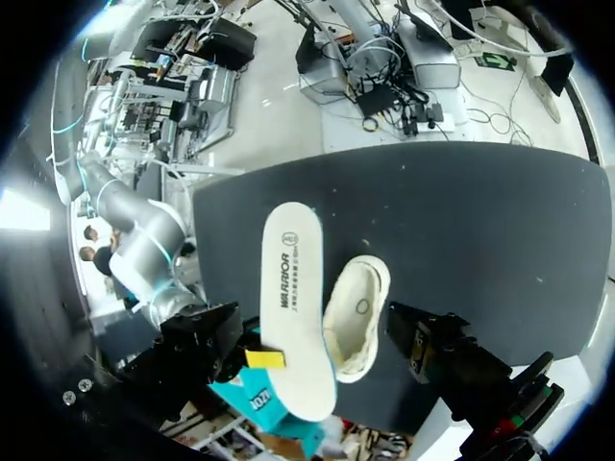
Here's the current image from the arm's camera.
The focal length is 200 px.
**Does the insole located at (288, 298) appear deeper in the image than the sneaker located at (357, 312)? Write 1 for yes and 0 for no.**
0

